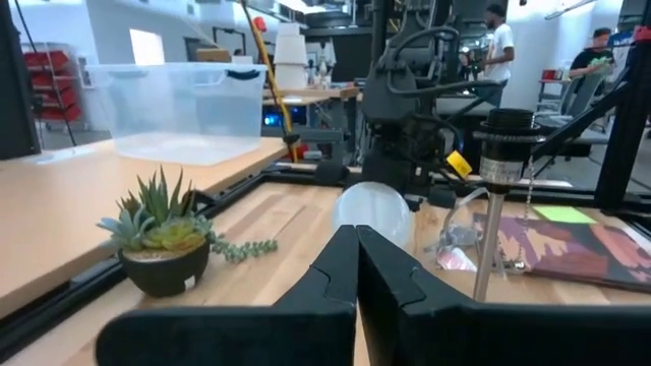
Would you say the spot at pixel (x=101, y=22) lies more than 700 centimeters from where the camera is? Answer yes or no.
No

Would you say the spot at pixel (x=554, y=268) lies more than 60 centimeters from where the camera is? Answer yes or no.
No

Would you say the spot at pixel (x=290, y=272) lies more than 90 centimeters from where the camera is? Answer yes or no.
No

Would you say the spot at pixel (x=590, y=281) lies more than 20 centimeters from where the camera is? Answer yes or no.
Yes

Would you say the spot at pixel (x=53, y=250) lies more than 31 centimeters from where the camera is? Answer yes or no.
Yes

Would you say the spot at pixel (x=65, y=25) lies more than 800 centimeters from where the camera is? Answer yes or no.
No

